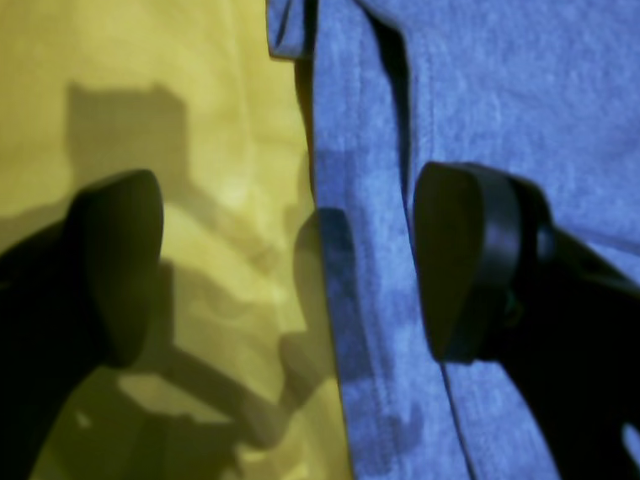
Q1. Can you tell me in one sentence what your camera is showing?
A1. A folded piece of heathered blue fabric, possibly a garment, lies on a yellow surface between two dark gripper fingers.

Q2. Farther one, the surface at x=380, y=452 or the surface at x=494, y=283?
A2. The surface at x=380, y=452.

Q3. Between the surface at x=582, y=88 and the surface at x=159, y=163, which is nearer the lens?
A3. The surface at x=159, y=163.

Q4. Report the depth value at the t-shirt at x=592, y=88.
A4. 19.5 centimeters.

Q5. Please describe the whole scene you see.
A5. Two dark, blurry gripper fingers reach in from the left and right sides of the view. On the right, heathered blue fabric lies in folds, with its edge running down the middle of the picture. The left side is a yellow surface, and dark shadows fall across it and onto part of the fabric.

